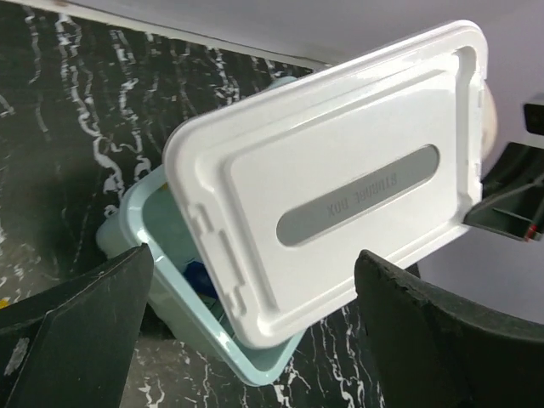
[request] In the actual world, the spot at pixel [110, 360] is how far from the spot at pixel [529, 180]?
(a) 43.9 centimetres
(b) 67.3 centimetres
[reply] (a)
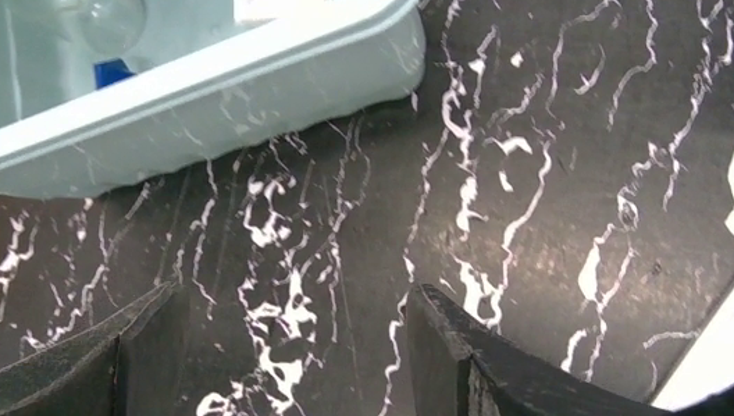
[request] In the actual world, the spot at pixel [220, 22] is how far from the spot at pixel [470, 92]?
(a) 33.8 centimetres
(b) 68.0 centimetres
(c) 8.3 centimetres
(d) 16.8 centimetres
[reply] (d)
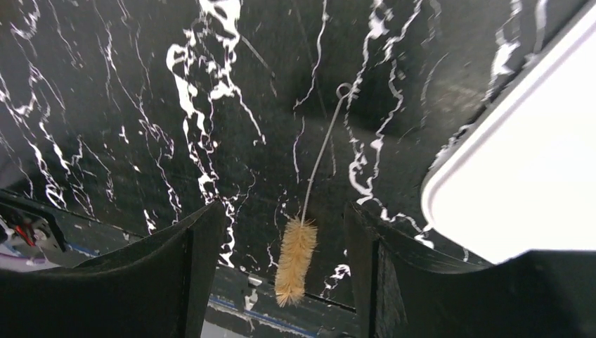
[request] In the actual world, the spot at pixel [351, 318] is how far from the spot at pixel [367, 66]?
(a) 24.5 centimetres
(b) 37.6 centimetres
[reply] (a)
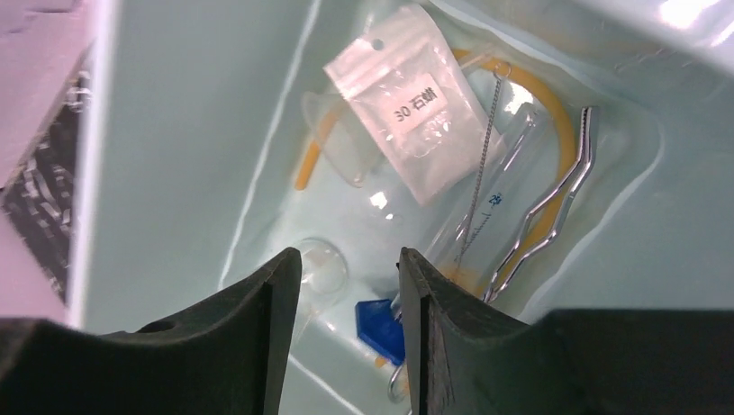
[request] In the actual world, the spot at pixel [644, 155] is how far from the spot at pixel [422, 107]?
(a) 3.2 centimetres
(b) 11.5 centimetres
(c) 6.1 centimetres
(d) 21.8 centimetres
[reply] (b)
